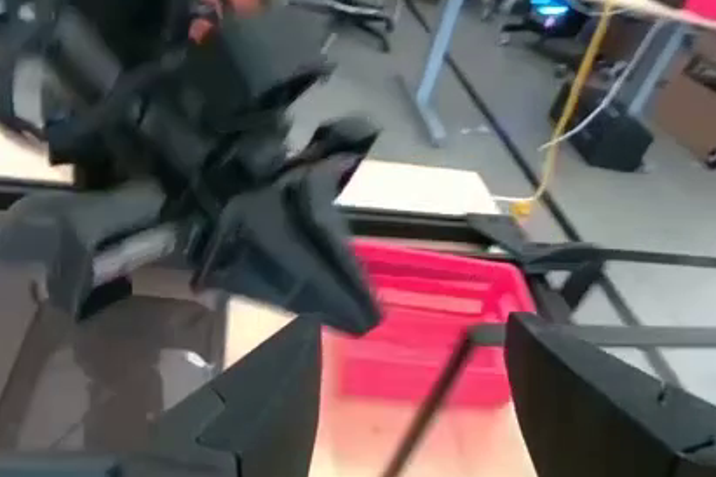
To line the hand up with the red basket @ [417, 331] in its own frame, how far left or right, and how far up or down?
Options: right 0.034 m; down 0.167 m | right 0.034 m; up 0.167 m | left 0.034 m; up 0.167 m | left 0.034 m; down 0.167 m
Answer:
right 0.034 m; down 0.167 m
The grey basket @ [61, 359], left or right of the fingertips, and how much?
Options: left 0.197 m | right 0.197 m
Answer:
left 0.197 m
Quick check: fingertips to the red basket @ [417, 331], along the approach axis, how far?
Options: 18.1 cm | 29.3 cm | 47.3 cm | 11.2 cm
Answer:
29.3 cm
